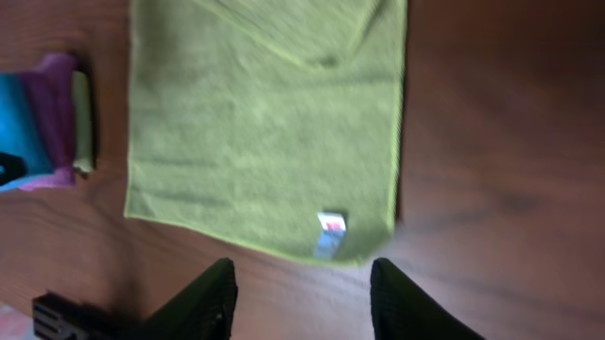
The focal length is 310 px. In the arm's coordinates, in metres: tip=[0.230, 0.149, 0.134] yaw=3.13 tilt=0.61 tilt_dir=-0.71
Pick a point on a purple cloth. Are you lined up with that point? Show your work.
Purple cloth: at (47, 81)
Spot straight below the gripper: (395, 207)
Gap right in the picture ≈ -0.406 m
Gap up in the picture ≈ 0.124 m
Picture right, in the arm's axes = (cos(yaw), sin(yaw)) = (cos(3.13), sin(3.13)) = (-1.000, 0.012)
Picture up, in the arm's axes = (-sin(yaw), cos(yaw)) = (-0.012, -1.000)
Move = gap right × picture right + gap up × picture up = -0.406 × (-1.000, 0.012) + 0.124 × (-0.012, -1.000) = (0.405, -0.129) m
Goal = tip + move = (0.230, 0.149) + (0.405, -0.129) = (0.635, 0.020) m
Length of the move = √(0.405² + (-0.129)²) = 0.425 m
Lined up (within 0.02 m)? 0.425 ≥ 0.02, so no
